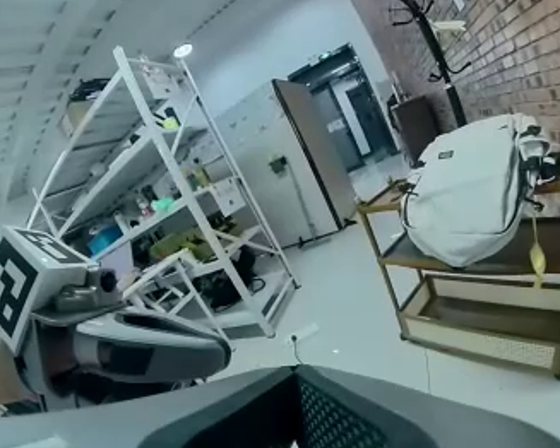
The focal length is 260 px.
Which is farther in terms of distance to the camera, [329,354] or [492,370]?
[329,354]

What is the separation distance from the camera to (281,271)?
2084 mm

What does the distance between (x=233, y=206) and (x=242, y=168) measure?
4.770 feet

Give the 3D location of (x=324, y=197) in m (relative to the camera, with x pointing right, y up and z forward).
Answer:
(0.488, 0.296, 2.809)

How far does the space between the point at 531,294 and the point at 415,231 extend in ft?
2.165

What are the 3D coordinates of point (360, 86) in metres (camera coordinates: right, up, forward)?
(1.741, 3.100, 5.250)

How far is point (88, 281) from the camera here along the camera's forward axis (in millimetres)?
180

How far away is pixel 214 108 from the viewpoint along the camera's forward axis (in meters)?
5.934

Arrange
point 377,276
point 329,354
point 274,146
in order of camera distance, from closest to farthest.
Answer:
1. point 329,354
2. point 377,276
3. point 274,146

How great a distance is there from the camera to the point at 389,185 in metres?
1.014

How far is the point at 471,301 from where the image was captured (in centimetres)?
95.4

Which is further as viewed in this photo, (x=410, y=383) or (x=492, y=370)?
(x=410, y=383)

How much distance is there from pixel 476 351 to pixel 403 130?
2.948 meters

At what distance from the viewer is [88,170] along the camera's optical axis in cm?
223.0

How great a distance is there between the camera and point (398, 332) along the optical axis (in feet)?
3.658

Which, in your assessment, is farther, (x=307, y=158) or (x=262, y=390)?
(x=307, y=158)

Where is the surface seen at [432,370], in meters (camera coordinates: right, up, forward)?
(0.596, -0.575, 0.821)

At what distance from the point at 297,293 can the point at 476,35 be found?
6.953 feet

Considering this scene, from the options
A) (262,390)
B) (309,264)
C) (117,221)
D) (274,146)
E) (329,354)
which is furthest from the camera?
(274,146)

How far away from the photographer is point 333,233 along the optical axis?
2.947 metres

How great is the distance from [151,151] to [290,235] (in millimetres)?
1948

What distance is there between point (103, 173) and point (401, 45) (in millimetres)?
3890

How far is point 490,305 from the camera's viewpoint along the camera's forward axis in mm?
874
